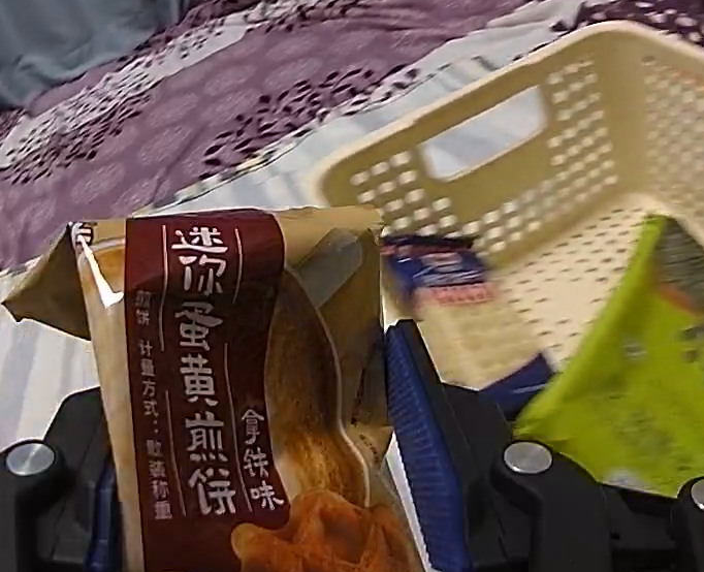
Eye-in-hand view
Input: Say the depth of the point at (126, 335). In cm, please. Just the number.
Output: 8.4
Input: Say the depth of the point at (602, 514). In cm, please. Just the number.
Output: 7.3
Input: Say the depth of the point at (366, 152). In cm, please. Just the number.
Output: 29.7
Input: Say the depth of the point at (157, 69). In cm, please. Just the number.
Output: 121.7
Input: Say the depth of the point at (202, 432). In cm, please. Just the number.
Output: 8.6
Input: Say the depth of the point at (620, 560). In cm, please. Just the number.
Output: 7.2
